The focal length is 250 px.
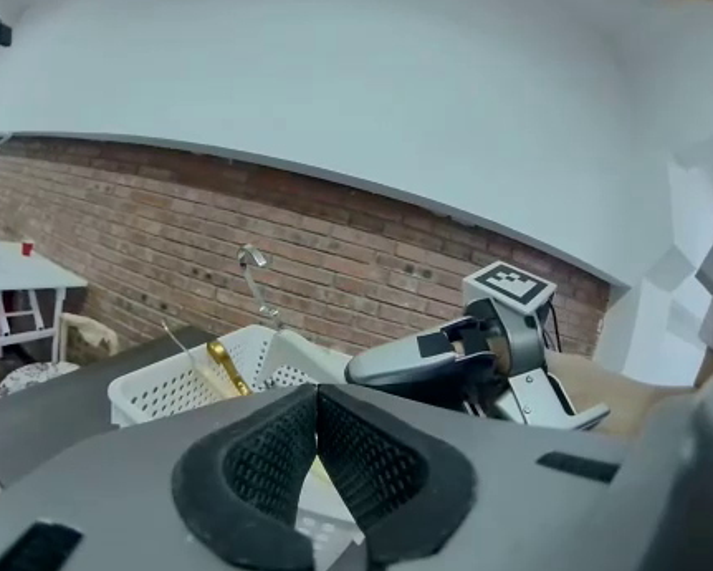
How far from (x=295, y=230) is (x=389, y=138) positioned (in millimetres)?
464

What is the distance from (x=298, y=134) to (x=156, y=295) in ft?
2.78

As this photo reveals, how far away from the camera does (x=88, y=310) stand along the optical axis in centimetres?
77.8

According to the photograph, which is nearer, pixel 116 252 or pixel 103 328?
pixel 103 328

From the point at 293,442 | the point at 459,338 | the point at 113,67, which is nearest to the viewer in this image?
the point at 293,442

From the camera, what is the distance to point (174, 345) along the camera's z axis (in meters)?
0.65

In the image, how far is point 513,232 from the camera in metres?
0.85

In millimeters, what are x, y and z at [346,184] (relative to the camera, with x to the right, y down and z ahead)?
(-28, -351, 827)

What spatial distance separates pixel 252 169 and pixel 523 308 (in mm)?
961

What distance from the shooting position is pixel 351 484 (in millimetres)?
86

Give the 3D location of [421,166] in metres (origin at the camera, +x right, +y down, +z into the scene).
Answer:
(0.223, -0.389, 0.774)

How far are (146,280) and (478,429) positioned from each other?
3.829 ft

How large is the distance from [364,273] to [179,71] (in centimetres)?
113.9

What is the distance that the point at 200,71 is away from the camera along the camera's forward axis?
657 millimetres

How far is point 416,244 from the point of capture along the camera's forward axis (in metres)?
0.93

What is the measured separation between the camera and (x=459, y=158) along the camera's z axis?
0.78 m

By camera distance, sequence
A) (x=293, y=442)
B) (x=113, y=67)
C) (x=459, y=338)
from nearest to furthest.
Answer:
(x=293, y=442) → (x=459, y=338) → (x=113, y=67)

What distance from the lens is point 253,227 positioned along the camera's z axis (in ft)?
2.81

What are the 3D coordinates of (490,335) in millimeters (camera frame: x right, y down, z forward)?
(105, 39, 188)

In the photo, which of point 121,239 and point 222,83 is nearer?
point 222,83

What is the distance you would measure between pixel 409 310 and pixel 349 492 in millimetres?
876

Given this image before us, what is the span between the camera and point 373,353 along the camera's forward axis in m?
0.18

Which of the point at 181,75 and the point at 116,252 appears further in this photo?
the point at 116,252
